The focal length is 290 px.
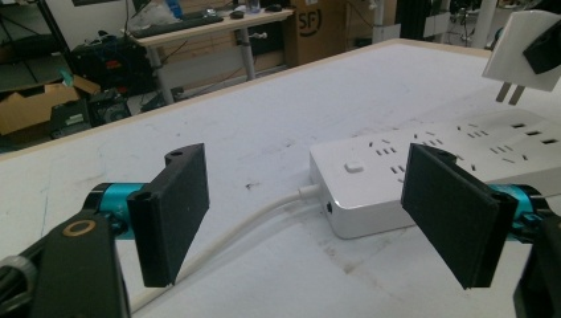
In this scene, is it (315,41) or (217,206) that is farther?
(315,41)

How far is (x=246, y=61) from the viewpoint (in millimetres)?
1965

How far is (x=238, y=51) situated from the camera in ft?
6.452

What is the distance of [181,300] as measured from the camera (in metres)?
0.180

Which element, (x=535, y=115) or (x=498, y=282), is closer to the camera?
(x=498, y=282)

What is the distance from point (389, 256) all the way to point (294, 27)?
262.8 centimetres

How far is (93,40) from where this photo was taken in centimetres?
238.7

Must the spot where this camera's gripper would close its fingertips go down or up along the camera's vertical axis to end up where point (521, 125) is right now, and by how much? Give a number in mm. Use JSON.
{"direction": "up", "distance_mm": 37}

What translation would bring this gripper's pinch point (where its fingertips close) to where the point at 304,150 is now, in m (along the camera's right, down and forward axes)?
(0.016, -0.017, 0.195)

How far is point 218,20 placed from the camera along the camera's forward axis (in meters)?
1.458

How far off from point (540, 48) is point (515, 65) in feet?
0.054

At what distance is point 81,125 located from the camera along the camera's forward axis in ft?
4.243

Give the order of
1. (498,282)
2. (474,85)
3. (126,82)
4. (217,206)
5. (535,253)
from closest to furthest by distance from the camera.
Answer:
(535,253), (498,282), (217,206), (474,85), (126,82)

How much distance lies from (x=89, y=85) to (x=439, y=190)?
2.754 meters

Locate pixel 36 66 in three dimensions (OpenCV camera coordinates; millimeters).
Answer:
(-2060, -775, 2401)

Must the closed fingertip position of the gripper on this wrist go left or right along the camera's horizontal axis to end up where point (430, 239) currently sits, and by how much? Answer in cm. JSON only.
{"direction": "right", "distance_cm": 3.9}

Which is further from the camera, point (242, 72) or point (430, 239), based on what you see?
point (242, 72)

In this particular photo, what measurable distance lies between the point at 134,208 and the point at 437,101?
39.7 cm

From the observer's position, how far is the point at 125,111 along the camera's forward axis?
1.536 m

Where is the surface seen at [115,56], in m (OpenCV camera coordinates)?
(-1.378, -0.856, 2.380)

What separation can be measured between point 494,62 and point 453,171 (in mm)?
194

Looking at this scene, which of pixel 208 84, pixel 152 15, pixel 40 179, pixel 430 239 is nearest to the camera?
pixel 430 239

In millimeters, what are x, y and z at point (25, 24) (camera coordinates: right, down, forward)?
(-2097, -1105, 2350)

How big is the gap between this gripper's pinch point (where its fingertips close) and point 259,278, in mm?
104

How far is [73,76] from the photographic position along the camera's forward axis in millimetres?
2198

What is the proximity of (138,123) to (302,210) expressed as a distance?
30.1 cm

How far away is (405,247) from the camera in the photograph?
0.195 m
